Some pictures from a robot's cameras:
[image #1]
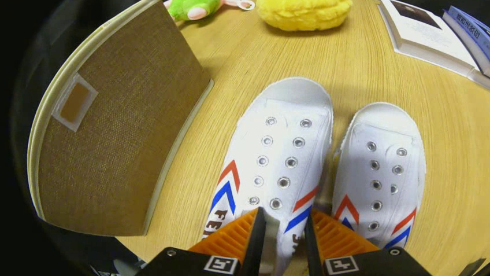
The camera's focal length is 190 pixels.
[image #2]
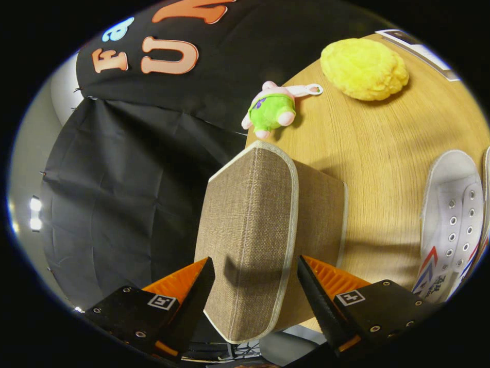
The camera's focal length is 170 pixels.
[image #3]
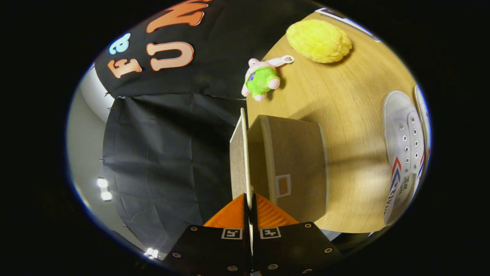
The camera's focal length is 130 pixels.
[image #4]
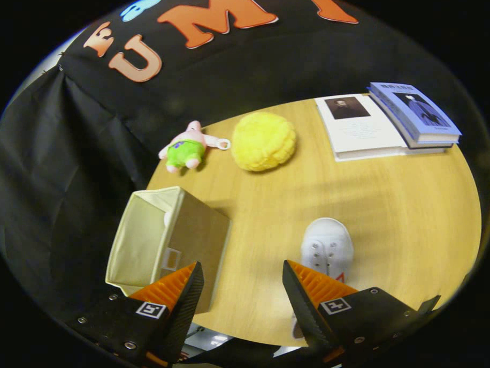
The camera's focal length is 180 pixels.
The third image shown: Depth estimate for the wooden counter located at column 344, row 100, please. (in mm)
199
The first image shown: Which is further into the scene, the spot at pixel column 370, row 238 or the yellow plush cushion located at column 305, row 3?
yellow plush cushion located at column 305, row 3
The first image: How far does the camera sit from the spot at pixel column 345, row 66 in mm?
219
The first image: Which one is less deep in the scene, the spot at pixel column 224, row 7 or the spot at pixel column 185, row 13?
spot at pixel column 185, row 13
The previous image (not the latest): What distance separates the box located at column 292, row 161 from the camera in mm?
198
